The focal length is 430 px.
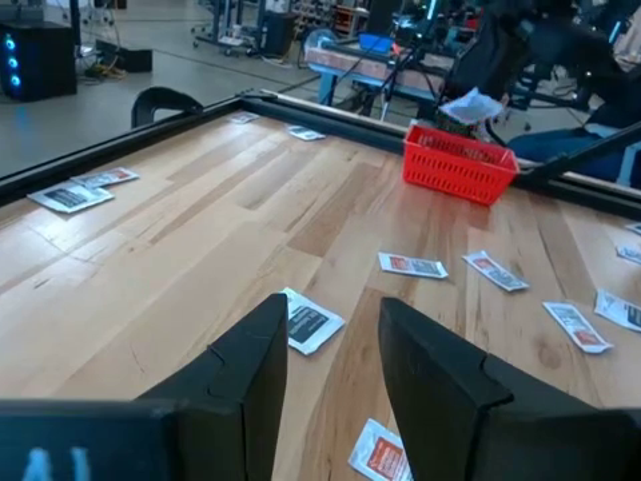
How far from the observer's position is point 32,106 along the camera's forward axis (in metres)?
2.704

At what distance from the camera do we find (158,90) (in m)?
0.625

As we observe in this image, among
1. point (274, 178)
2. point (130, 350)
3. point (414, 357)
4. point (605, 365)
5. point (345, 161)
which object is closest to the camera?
point (414, 357)

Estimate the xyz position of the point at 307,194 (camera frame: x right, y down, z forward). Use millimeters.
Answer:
(-16, -55, 519)

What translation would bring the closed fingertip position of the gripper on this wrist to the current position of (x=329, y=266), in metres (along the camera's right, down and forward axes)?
(0.002, 0.003, 0.285)

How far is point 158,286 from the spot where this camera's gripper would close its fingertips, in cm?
25.5

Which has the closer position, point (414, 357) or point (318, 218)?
point (414, 357)

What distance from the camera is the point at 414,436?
85mm

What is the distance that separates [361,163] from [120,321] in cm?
44.6

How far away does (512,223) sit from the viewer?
0.564 meters

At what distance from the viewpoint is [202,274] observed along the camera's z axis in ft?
1.150

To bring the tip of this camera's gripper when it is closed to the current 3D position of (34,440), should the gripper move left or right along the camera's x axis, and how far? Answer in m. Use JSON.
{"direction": "left", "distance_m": 0.028}

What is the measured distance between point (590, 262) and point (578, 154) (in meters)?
0.218

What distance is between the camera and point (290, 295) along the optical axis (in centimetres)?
34.8

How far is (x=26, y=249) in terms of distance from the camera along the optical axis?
0.337 meters

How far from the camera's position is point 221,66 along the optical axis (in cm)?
394.4

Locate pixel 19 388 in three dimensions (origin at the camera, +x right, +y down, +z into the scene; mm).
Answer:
(-170, 83, 233)

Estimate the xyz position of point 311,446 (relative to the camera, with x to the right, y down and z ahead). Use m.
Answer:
(-0.005, 0.114, 0.237)

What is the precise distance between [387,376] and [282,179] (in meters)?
0.463

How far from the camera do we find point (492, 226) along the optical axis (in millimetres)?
547

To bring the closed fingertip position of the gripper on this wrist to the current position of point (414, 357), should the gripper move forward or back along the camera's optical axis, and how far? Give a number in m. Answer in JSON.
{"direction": "back", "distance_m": 0.026}

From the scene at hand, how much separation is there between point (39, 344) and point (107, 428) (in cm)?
28.2

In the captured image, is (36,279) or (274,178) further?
(274,178)

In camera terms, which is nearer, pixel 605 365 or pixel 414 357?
pixel 414 357

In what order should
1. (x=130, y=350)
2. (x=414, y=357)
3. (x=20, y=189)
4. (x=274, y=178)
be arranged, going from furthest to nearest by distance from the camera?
(x=274, y=178), (x=20, y=189), (x=130, y=350), (x=414, y=357)

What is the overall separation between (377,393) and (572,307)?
0.247 metres

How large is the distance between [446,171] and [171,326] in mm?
439
